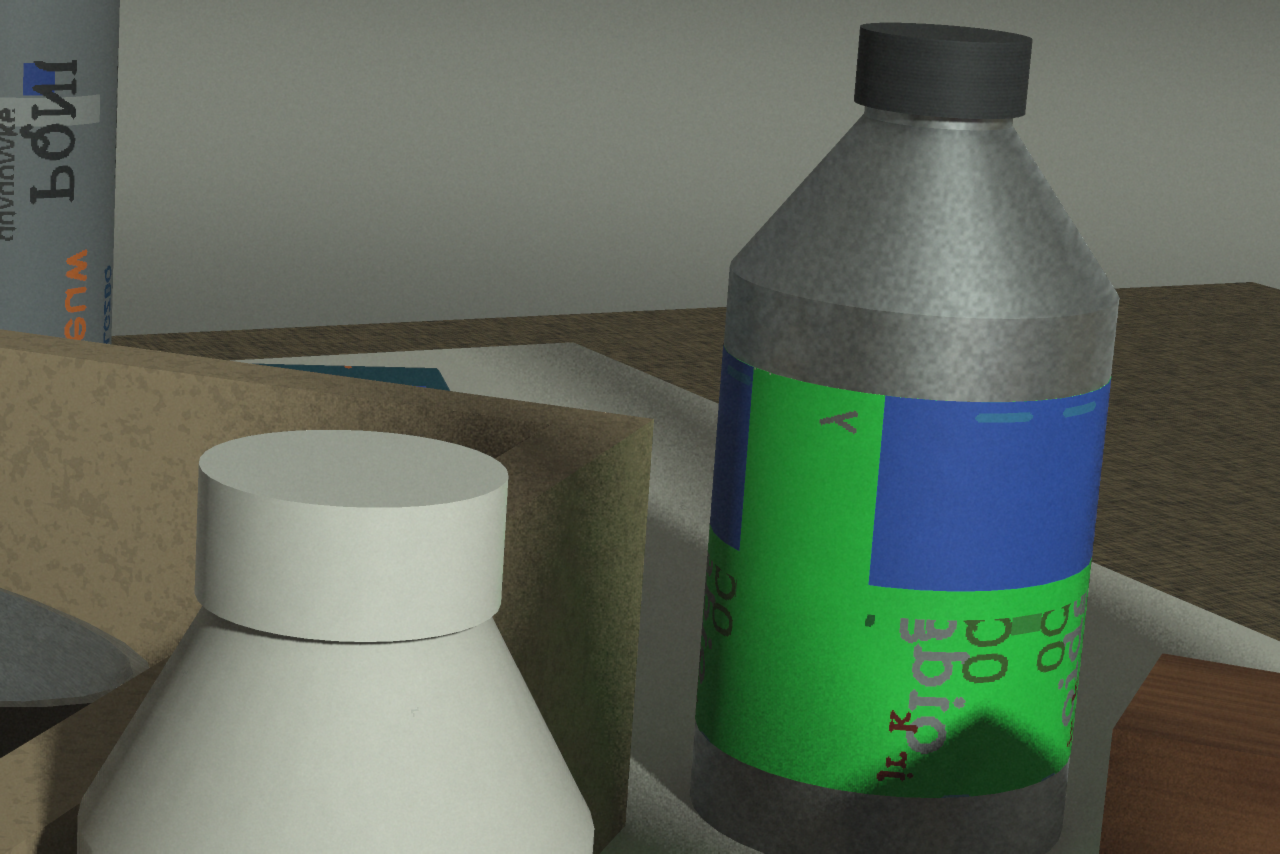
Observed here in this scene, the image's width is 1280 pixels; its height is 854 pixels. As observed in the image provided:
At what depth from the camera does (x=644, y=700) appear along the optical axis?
1.898ft

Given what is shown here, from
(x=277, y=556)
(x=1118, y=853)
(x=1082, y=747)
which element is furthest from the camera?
(x=1082, y=747)

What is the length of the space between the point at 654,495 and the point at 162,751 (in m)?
0.471

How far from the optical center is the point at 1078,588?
1.644ft

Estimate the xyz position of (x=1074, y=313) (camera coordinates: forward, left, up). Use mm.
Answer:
(481, -73, 19)

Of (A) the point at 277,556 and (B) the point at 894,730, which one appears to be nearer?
(A) the point at 277,556

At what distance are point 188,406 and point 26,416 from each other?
3.3cm

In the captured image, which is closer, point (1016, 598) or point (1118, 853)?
point (1118, 853)

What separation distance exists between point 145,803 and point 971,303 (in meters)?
0.235

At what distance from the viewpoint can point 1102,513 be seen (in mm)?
4353

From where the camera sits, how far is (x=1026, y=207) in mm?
486

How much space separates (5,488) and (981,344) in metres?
0.180

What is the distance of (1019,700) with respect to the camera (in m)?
0.494

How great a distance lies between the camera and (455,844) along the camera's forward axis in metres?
0.266

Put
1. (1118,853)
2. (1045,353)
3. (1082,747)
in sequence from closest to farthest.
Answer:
(1118,853) < (1045,353) < (1082,747)

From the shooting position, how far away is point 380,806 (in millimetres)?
264

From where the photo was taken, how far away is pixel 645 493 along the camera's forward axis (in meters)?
0.494

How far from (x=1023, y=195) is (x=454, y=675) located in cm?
23.9

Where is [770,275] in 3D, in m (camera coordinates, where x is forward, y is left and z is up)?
(0.488, -0.022, 0.026)

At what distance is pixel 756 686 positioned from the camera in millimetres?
498

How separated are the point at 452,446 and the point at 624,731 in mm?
220

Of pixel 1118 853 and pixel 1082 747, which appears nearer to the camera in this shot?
pixel 1118 853

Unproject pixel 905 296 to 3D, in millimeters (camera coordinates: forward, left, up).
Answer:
(473, -44, 22)
